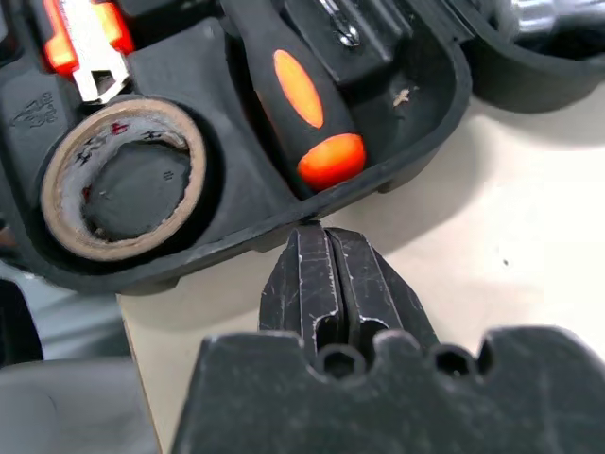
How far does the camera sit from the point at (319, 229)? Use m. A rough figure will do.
0.10 m from the camera.

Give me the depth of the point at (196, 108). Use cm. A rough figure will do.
About 12 cm.

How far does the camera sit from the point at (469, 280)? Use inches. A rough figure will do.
About 5 in.

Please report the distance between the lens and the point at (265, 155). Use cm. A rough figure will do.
Its depth is about 12 cm.

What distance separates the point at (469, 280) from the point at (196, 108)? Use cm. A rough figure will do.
Close to 10 cm.

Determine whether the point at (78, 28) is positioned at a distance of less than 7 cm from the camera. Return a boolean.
false

